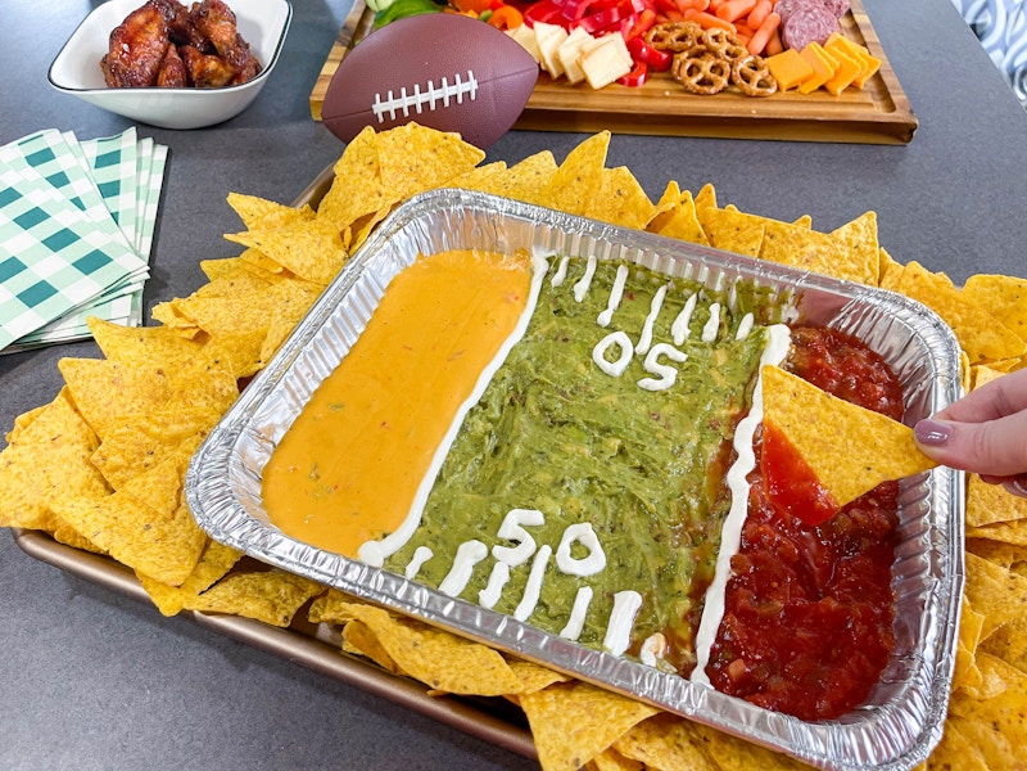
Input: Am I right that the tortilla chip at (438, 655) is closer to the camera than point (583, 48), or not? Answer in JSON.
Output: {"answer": true}
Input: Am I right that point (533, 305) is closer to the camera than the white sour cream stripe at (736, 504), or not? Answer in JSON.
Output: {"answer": false}
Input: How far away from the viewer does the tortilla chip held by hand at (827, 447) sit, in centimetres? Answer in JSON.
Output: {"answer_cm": 42.8}
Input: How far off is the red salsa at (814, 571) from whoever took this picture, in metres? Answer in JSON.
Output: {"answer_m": 0.427}
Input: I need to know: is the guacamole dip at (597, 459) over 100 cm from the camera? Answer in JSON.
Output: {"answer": false}
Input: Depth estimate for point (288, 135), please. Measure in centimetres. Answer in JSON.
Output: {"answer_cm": 69.6}
